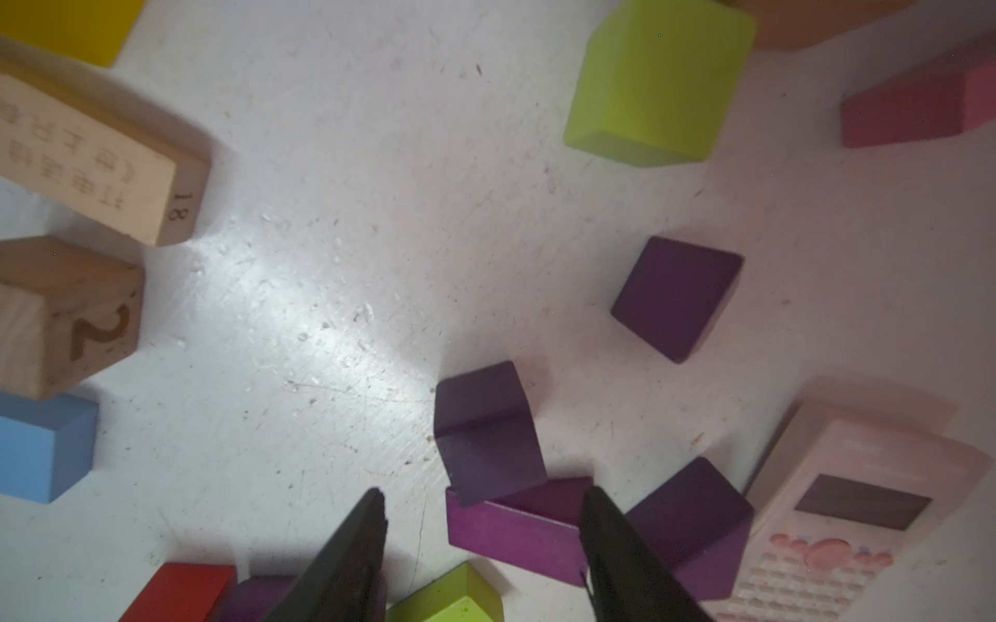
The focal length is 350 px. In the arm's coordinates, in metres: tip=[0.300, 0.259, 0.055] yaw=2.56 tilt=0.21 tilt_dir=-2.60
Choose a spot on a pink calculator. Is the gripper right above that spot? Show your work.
Pink calculator: at (861, 502)
Going straight down, the gripper lands at: (478, 468)
Error right in the image ≈ 0.165 m
Error up in the image ≈ -0.036 m
Image right, in the arm's axes = (cos(yaw), sin(yaw)) = (cos(2.56), sin(2.56)) = (-0.836, 0.549)
Image up, in the arm's axes = (-sin(yaw), cos(yaw)) = (-0.549, -0.836)
Move = error right × image right + error up × image up = 0.165 × (-0.836, 0.549) + (-0.036) × (-0.549, -0.836) = (-0.118, 0.121) m
New position = tip + move = (0.300, 0.259) + (-0.118, 0.121) = (0.182, 0.380) m
Length of the move = √((-0.118)² + 0.121²) = 0.169 m
Lined up (within 0.02 m)? 0.169 ≥ 0.02, so no
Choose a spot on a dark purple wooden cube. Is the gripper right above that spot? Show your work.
Dark purple wooden cube: at (484, 430)
Going straight down, the gripper lands at: (478, 468)
Error right in the image ≈ 0.001 m
Error up in the image ≈ 0.013 m
Image right, in the arm's axes = (cos(yaw), sin(yaw)) = (cos(2.56), sin(2.56)) = (-0.836, 0.549)
Image up, in the arm's axes = (-sin(yaw), cos(yaw)) = (-0.549, -0.836)
Move = error right × image right + error up × image up = 0.001 × (-0.836, 0.549) + 0.013 × (-0.549, -0.836) = (-0.008, -0.010) m
New position = tip + move = (0.300, 0.259) + (-0.008, -0.010) = (0.292, 0.249) m
Length of the move = √((-0.008)² + (-0.010)²) = 0.013 m
Lined up (within 0.02 m)? 0.013 < 0.02, so yes
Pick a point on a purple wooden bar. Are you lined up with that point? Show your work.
Purple wooden bar: at (512, 533)
Going straight down, the gripper lands at: (478, 468)
Error right in the image ≈ 0.016 m
Error up in the image ≈ -0.044 m
Image right, in the arm's axes = (cos(yaw), sin(yaw)) = (cos(2.56), sin(2.56)) = (-0.836, 0.549)
Image up, in the arm's axes = (-sin(yaw), cos(yaw)) = (-0.549, -0.836)
Move = error right × image right + error up × image up = 0.016 × (-0.836, 0.549) + (-0.044) × (-0.549, -0.836) = (0.011, 0.046) m
New position = tip + move = (0.300, 0.259) + (0.011, 0.046) = (0.311, 0.305) m
Length of the move = √(0.011² + 0.046²) = 0.047 m
Lined up (within 0.02 m)? 0.047 ≥ 0.02, so no
